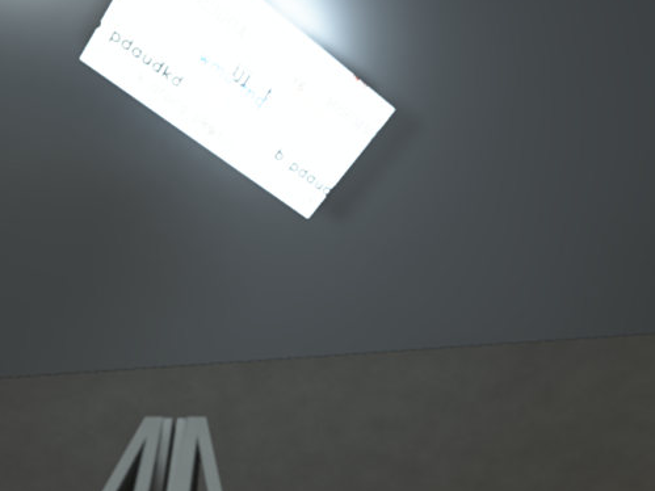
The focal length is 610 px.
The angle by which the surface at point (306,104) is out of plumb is 90 degrees.
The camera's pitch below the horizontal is 65 degrees.
